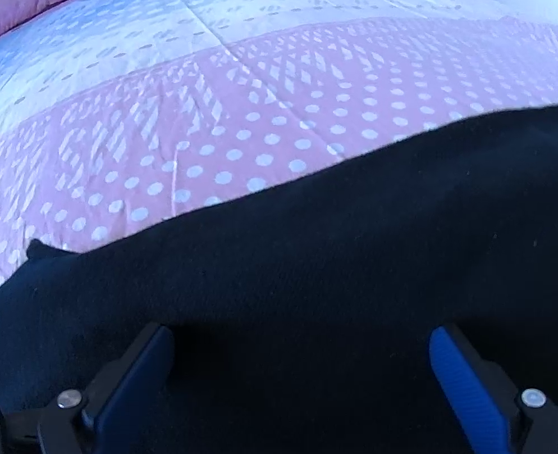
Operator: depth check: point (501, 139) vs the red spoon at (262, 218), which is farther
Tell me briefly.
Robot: I don't see a red spoon.
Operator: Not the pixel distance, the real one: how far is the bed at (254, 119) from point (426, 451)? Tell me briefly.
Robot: A straight line from the bed at (254, 119) to point (426, 451) would be 20.0 centimeters long.
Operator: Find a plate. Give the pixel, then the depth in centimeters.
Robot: I don't see any plate in this image.
